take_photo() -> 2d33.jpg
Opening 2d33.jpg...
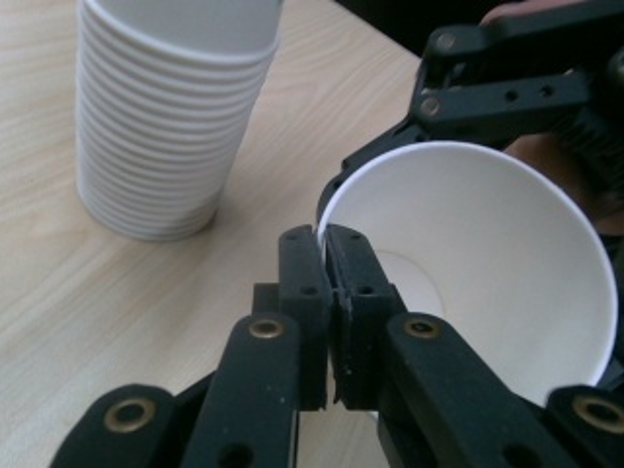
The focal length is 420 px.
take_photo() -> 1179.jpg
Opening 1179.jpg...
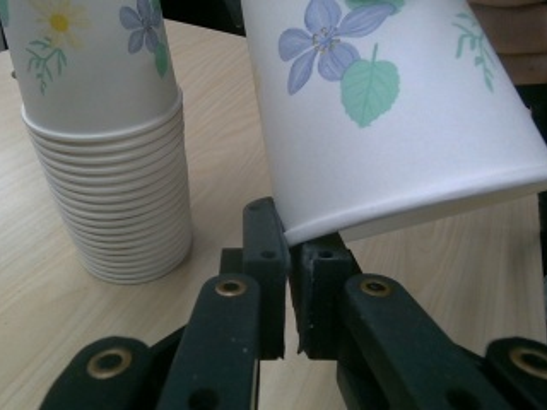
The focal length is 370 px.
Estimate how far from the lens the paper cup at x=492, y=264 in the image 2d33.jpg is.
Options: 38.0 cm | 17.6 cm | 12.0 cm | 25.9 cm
12.0 cm
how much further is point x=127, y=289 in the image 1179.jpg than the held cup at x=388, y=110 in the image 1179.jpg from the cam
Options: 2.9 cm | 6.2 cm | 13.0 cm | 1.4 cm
13.0 cm
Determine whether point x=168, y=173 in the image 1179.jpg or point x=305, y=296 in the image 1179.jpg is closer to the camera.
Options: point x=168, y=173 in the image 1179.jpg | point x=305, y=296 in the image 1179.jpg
point x=305, y=296 in the image 1179.jpg
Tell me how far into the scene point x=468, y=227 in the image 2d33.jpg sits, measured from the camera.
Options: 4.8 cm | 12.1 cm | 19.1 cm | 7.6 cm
12.1 cm
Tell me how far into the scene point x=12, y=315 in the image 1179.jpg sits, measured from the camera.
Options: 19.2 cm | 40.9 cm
19.2 cm
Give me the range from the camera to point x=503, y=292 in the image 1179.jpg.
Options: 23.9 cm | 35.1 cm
23.9 cm
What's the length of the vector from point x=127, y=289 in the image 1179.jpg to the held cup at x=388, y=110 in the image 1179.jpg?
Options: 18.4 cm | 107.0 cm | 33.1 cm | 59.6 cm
18.4 cm
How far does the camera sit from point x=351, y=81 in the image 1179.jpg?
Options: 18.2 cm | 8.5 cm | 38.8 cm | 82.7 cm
8.5 cm
